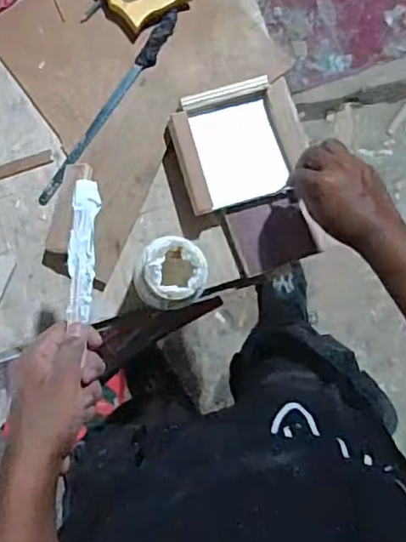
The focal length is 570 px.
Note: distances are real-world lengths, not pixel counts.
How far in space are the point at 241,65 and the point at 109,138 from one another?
0.686 feet

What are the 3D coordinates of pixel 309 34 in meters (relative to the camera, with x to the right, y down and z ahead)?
(0.256, -0.584, 1.388)

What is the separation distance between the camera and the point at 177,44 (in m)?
0.743

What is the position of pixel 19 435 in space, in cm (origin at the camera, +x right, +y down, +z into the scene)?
(-14.6, 12.6, 45.6)

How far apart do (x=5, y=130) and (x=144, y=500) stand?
1.542 feet

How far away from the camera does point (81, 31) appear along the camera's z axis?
2.412 feet

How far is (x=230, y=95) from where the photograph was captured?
0.703 m

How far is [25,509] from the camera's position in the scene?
1.430 feet

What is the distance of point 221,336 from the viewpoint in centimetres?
144.2

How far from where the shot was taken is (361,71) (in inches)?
56.57

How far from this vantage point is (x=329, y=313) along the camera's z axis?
4.820ft

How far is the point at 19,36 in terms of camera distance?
720 millimetres

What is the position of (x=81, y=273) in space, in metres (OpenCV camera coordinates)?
(-0.114, 0.001, 0.519)

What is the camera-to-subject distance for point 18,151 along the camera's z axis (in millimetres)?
714
